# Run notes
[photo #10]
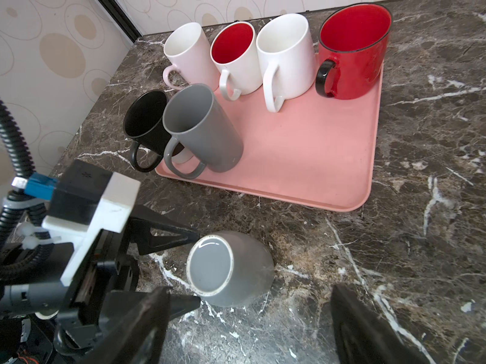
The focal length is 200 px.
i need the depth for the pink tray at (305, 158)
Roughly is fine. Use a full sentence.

The distance from the camera to the pink tray at (305, 158) is 31 centimetres.

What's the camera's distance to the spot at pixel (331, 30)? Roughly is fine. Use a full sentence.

From the lens, the spot at pixel (331, 30) is about 29 centimetres away.

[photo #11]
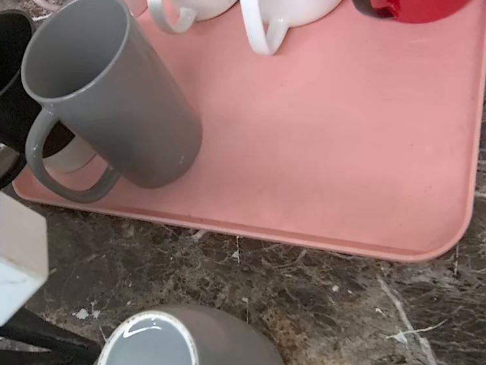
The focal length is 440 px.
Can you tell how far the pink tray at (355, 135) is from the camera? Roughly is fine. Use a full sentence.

The distance from the camera to the pink tray at (355, 135) is 31 centimetres.

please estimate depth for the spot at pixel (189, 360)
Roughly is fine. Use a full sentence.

The camera is separated from the spot at pixel (189, 360) by 18 centimetres.

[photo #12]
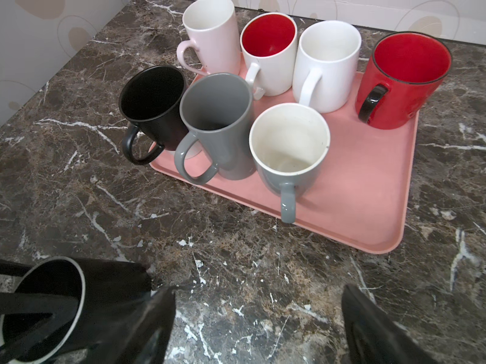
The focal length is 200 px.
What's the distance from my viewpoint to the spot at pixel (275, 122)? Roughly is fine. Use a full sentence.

The depth at the spot at pixel (275, 122) is 23 centimetres.

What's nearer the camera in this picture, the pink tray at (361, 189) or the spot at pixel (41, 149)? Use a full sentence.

Checking the pink tray at (361, 189) against the spot at pixel (41, 149), the one with less depth is the pink tray at (361, 189).

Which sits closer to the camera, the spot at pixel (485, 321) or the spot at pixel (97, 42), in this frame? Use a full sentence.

Depth-wise, of the spot at pixel (485, 321) and the spot at pixel (97, 42), the nearer is the spot at pixel (485, 321).

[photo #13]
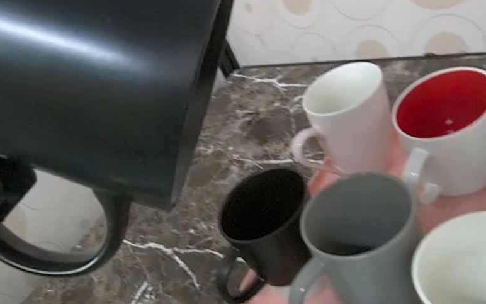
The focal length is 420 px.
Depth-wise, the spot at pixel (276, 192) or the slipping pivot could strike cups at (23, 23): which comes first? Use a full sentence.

Of the spot at pixel (276, 192) and the slipping pivot could strike cups at (23, 23), nearest the camera position is the slipping pivot could strike cups at (23, 23).

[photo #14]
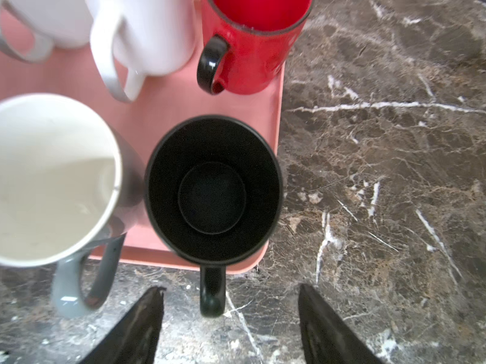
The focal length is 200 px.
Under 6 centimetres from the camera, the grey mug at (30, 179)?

No.

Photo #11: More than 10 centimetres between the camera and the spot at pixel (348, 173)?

Yes.

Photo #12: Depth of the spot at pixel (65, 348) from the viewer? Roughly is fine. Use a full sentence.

The spot at pixel (65, 348) lies at roughly 18 centimetres from the camera.

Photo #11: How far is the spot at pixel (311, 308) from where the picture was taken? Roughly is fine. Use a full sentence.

The spot at pixel (311, 308) lies at roughly 27 centimetres from the camera.

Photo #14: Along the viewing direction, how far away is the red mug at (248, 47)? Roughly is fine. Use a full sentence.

The red mug at (248, 47) has a depth from the camera of 15 centimetres.

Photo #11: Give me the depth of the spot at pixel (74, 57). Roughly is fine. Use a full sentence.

The estimated depth of the spot at pixel (74, 57) from the camera is 31 centimetres.

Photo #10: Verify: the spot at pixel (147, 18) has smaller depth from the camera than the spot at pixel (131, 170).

No.

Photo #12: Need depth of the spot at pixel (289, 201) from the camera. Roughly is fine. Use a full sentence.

The camera is separated from the spot at pixel (289, 201) by 19 centimetres.

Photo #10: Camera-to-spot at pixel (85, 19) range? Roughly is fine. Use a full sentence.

The spot at pixel (85, 19) sits 63 centimetres from the camera.

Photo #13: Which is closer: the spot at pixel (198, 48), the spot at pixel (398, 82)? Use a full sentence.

Between the spot at pixel (198, 48) and the spot at pixel (398, 82), the lens is nearest to the spot at pixel (198, 48).

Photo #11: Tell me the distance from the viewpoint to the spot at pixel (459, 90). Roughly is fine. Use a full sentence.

Seen from the camera, the spot at pixel (459, 90) lies at a depth of 30 centimetres.

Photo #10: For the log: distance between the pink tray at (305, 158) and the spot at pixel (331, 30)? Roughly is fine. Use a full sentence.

The pink tray at (305, 158) and the spot at pixel (331, 30) sit about 18 centimetres from each other.

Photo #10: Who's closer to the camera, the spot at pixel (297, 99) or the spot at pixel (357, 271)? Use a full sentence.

Measured from the camera, the closer of the spot at pixel (297, 99) and the spot at pixel (357, 271) is the spot at pixel (357, 271).

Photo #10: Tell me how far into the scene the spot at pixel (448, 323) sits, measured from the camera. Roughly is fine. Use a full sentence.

The camera is separated from the spot at pixel (448, 323) by 19 centimetres.

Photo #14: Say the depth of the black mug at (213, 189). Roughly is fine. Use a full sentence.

The distance from the camera to the black mug at (213, 189) is 20 centimetres.

